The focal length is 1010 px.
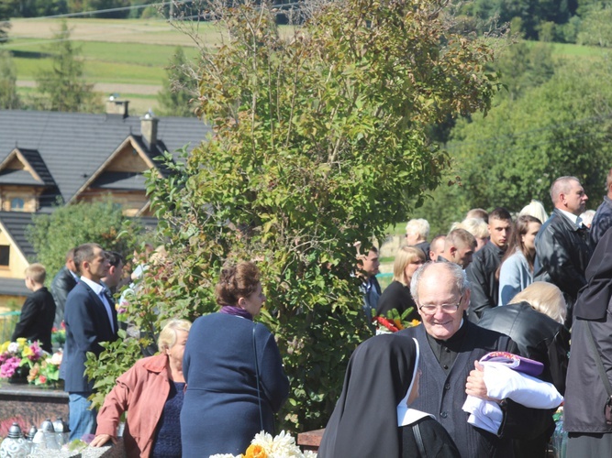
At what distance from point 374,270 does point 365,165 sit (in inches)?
97.8

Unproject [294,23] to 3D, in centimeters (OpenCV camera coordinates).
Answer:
(-8, -144, 702)

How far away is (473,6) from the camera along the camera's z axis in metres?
8.69

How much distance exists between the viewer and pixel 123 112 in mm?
60024

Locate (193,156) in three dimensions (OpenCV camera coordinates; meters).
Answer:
(-0.75, -0.48, 6.68)

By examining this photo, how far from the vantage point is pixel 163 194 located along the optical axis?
271 inches

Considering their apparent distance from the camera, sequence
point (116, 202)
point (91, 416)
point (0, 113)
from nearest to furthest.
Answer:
1. point (91, 416)
2. point (116, 202)
3. point (0, 113)

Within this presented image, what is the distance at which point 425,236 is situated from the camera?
10272 millimetres

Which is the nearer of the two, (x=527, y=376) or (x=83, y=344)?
(x=527, y=376)

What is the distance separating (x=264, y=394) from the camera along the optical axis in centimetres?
530

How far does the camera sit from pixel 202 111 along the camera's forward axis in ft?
22.3

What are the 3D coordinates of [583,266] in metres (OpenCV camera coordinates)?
(2.02, 0.27, 7.32)

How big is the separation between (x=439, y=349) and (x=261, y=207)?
2.66 m

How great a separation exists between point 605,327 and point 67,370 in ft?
14.1

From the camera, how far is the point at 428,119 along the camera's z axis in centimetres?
674

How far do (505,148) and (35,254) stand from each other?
93.2 feet

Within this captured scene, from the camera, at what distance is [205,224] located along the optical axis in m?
6.57

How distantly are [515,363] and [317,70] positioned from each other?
11.2 feet

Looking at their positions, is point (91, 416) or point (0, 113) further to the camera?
point (0, 113)

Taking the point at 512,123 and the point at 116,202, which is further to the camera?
the point at 512,123

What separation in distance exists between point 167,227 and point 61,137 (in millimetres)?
54293

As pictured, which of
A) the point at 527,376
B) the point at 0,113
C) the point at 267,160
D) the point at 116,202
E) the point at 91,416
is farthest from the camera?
the point at 0,113

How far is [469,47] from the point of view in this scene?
22.3 ft
